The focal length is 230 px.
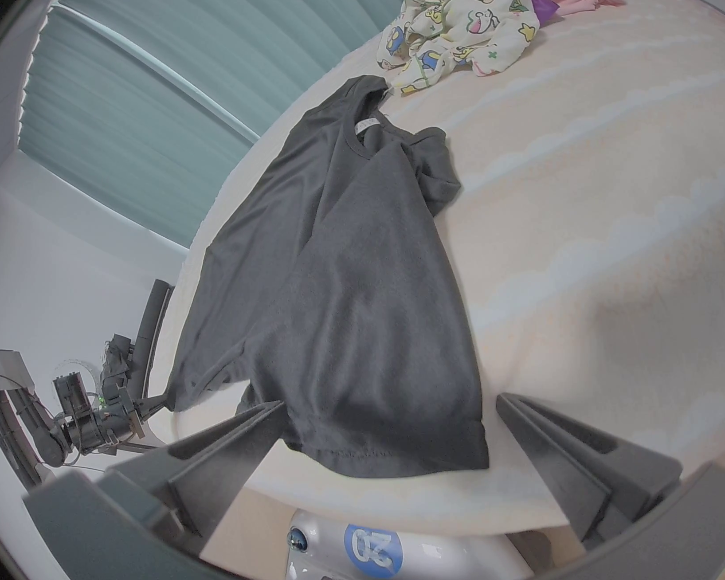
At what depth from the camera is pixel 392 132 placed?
193 mm

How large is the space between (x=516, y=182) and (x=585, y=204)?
0.127 ft

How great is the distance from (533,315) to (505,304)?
0.01 m

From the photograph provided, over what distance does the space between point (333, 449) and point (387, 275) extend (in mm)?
101

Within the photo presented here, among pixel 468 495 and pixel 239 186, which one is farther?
pixel 239 186

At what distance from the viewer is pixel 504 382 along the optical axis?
0.08m

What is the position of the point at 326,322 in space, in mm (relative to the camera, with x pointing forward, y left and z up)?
(128, 20, -18)

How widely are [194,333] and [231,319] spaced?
0.18 meters

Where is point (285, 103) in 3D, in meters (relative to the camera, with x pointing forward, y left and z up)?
(1.231, 0.535, 1.216)

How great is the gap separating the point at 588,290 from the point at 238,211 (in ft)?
1.91

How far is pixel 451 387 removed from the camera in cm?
8.4

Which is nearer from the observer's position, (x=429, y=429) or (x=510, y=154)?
(x=429, y=429)

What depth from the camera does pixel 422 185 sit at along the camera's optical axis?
0.13 meters

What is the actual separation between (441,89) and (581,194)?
7.47 inches

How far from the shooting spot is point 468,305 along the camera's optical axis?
0.10m

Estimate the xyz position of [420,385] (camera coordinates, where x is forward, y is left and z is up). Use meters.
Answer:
(0.093, -0.024, -0.041)

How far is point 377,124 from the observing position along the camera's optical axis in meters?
0.21

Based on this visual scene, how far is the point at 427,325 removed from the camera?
0.330 feet

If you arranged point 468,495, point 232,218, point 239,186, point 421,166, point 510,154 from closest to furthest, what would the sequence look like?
point 468,495 → point 510,154 → point 421,166 → point 232,218 → point 239,186

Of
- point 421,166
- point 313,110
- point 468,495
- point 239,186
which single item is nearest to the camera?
point 468,495

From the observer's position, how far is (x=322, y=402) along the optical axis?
0.386 feet

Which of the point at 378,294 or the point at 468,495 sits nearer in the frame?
the point at 468,495

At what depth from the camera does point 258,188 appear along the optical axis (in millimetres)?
433
